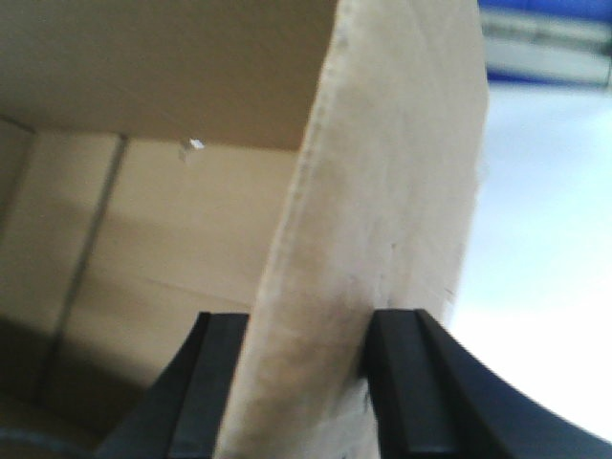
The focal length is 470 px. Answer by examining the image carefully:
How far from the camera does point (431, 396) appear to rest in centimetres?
7.9

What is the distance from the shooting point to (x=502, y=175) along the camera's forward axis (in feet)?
2.044

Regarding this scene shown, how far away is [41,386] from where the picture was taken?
38.8 centimetres

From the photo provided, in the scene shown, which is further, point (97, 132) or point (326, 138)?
point (97, 132)

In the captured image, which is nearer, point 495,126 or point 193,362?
point 193,362

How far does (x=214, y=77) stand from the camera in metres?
0.265

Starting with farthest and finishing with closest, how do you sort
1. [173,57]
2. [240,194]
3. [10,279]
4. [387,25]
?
[10,279] > [240,194] > [173,57] > [387,25]

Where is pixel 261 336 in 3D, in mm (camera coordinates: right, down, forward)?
(-6, 18, 70)

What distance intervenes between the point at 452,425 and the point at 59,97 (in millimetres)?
369

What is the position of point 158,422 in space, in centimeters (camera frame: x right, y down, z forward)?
(-2.2, 3.1, 7.1)

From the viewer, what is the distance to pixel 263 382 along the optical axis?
0.228ft

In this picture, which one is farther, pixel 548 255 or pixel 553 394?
pixel 548 255

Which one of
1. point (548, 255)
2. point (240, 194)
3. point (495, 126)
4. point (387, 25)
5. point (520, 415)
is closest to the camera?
point (520, 415)

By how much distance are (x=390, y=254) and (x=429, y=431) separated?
0.051 m

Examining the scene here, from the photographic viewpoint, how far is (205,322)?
97 millimetres

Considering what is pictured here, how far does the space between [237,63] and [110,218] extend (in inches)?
8.88

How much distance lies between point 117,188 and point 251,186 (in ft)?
0.431

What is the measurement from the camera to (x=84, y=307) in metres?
0.389

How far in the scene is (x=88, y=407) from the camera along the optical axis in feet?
1.204

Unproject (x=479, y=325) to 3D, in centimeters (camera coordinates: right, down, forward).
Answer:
(17.9, 11.5, 49.0)

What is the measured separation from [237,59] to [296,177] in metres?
0.177

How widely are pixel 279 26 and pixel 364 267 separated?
0.408 feet

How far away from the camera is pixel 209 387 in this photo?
0.078 m
